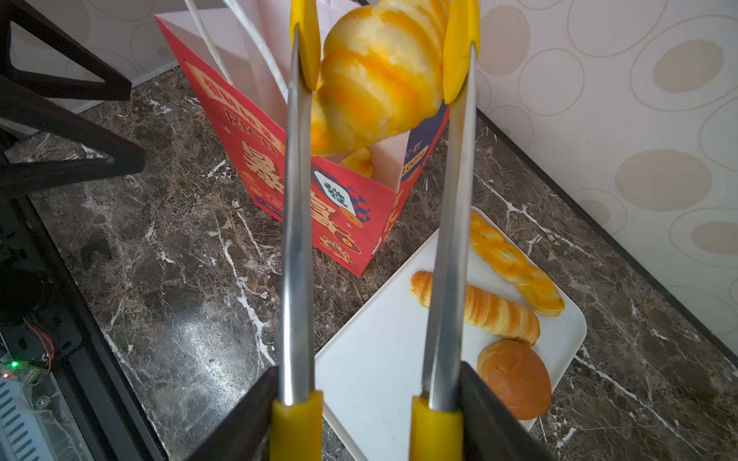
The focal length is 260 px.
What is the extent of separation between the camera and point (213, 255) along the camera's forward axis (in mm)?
395

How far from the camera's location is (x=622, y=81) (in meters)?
0.37

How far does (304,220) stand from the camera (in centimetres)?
7.8

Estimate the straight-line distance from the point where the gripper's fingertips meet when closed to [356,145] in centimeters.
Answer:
9.4

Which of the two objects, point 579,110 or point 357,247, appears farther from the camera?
point 579,110

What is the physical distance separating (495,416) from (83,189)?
597 mm

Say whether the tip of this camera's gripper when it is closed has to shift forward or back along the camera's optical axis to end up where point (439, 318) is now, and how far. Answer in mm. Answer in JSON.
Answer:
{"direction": "back", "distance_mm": 23}

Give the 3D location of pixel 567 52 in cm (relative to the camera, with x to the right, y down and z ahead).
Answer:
(31.3, -25.9, 40.5)

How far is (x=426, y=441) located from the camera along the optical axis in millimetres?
68

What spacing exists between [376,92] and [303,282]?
84 mm

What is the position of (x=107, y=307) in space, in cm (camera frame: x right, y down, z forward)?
(-36.4, 10.2, 36.0)

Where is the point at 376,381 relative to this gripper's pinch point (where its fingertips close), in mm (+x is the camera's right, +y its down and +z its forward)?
(12, 150, 268)

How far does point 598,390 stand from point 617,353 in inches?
2.73

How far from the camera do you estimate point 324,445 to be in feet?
1.10

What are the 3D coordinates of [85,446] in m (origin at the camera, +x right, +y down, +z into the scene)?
(-0.340, 0.244, 0.310)

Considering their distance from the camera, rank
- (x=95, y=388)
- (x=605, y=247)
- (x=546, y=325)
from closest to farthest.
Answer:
1. (x=95, y=388)
2. (x=546, y=325)
3. (x=605, y=247)

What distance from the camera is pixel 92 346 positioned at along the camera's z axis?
1.129 ft

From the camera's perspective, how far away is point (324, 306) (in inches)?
15.32

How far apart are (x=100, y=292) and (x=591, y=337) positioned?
747 millimetres

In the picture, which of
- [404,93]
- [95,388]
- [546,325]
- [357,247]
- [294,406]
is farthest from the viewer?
[546,325]

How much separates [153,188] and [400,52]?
474 millimetres

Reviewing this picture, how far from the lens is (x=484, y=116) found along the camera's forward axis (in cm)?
55.5

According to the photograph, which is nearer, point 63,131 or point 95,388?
point 63,131

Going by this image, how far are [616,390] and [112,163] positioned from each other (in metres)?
0.65

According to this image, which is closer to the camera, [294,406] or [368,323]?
[294,406]

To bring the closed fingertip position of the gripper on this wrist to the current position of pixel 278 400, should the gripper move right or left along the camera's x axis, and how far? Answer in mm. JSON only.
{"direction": "left", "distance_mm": 25}

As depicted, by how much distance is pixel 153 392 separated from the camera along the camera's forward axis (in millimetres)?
336
